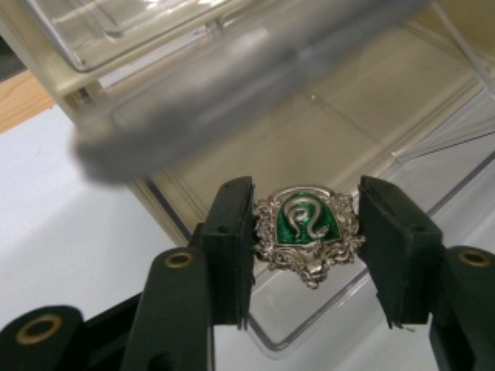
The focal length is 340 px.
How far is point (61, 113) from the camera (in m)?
0.259
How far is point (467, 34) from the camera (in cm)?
26.1
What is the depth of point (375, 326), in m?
0.167
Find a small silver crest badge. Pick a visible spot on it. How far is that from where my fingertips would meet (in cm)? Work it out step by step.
Where the fingertips would meet: pixel (302, 204), depth ≈ 11.2 cm
Small silver crest badge: pixel (307, 223), depth ≈ 8.8 cm
Ahead = object depth − fingertip depth = 8.8 − 11.2 = -2.4 cm
Right of the fingertips ≈ -0.1 cm
Down from the fingertips ≈ 0.3 cm
Distance = √(ahead² + right² + down²) = √((-2.4)² + (-0.1)² + 0.3²) = 2.4 cm
